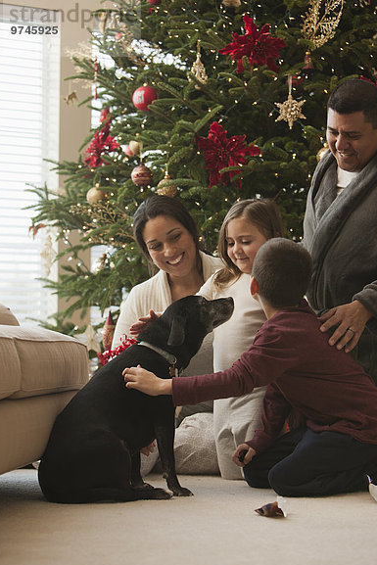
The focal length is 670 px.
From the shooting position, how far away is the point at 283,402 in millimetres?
1976

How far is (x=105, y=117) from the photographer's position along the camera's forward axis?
3.48m

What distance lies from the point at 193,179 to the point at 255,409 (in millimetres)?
1330

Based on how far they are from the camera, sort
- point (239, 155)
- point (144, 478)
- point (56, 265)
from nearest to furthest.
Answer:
point (144, 478), point (239, 155), point (56, 265)

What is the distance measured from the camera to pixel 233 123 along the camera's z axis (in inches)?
124

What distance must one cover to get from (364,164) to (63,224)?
6.53 ft

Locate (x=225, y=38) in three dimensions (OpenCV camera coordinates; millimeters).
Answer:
(171, -1117, 3081)

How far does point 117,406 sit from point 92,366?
241 cm

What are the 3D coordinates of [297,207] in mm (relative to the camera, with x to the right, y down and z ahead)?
(489, -339, 3031)

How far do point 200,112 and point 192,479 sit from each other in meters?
1.66

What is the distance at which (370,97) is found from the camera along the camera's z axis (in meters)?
1.97

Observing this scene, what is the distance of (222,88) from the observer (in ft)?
10.5

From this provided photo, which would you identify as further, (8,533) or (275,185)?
(275,185)

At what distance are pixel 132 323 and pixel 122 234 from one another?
0.79 metres

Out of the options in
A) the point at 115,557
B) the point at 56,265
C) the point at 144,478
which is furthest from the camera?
the point at 56,265

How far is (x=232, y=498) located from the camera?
1771 millimetres

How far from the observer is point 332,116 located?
201cm

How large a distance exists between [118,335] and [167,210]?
0.51 metres

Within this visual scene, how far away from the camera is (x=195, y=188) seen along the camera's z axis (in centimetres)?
292

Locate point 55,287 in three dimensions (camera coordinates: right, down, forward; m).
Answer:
(-0.73, 0.03, 3.72)

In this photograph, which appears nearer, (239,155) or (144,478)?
(144,478)

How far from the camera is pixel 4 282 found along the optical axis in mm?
4497

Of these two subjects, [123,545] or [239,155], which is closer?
[123,545]
